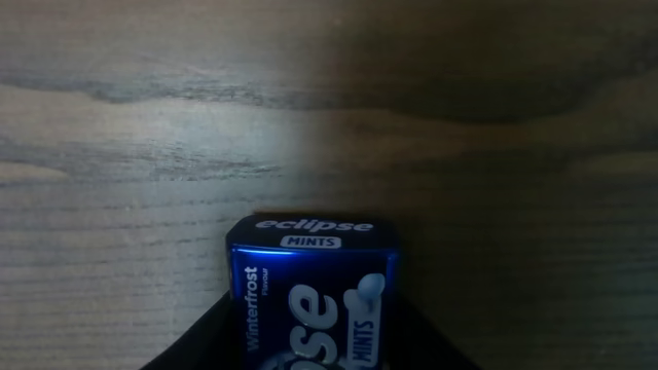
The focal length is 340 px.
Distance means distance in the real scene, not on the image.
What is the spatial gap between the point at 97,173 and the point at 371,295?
8.0cm

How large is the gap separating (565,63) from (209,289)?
0.116 m

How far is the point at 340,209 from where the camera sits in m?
0.095

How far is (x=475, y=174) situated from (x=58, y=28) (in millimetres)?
115

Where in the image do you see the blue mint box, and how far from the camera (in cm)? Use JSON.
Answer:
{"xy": [313, 296], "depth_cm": 7.6}

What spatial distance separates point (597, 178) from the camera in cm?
9.4

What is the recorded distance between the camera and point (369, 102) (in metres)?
0.089

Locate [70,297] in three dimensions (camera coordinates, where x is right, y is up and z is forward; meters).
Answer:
(-0.077, -0.033, 0.100)

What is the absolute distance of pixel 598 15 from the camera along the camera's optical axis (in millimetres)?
85

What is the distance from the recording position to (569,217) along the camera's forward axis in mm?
96

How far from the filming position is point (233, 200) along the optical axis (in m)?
0.094

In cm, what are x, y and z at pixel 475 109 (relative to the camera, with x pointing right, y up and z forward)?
(4.0, 2.1, 9.0)

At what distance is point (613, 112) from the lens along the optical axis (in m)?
0.090

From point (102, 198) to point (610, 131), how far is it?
141mm

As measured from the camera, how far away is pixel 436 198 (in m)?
0.095
